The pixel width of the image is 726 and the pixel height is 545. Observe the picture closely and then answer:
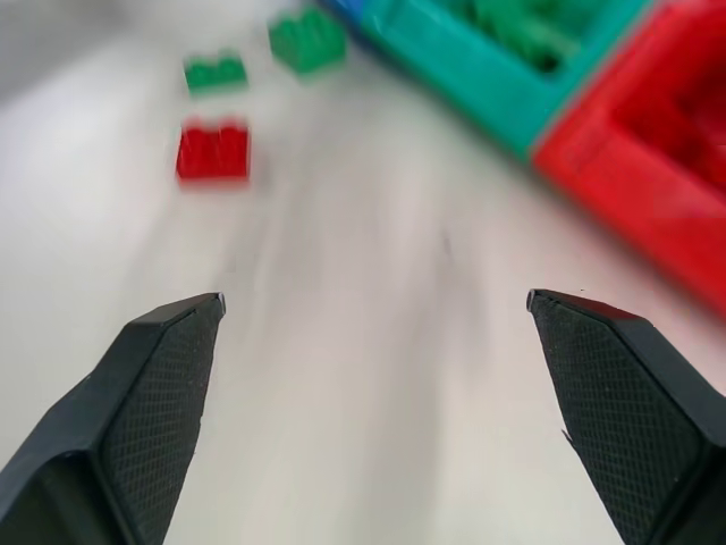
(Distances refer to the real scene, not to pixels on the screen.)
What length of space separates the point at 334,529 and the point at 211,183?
15.2 centimetres

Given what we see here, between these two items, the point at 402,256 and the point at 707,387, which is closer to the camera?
the point at 707,387

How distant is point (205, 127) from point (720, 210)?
21.1 centimetres

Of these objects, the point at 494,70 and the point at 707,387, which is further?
the point at 494,70

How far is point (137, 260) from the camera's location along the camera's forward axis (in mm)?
190

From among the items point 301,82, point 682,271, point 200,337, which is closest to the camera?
point 200,337

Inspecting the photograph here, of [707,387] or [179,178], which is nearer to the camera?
[707,387]

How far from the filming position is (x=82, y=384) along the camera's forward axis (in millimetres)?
63

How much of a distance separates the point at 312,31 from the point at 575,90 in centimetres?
14.4

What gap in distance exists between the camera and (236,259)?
19.1 centimetres

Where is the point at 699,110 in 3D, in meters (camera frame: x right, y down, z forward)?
(0.148, -0.070, 0.192)

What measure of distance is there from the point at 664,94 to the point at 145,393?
0.736ft

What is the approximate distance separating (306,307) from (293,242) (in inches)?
1.32

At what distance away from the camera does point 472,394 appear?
0.158 meters

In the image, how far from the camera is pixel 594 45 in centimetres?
16.7

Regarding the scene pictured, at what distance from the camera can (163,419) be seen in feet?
0.231

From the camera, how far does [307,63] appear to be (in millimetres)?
248

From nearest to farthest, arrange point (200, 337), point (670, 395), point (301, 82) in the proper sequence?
1. point (670, 395)
2. point (200, 337)
3. point (301, 82)

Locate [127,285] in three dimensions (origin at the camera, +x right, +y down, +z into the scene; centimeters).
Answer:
(-9.5, 0.5, 18.3)

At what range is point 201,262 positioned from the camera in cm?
19.0

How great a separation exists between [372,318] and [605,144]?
11.1 centimetres

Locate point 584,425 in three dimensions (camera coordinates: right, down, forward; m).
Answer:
(0.041, 0.027, 0.079)

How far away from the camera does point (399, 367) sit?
0.165 m
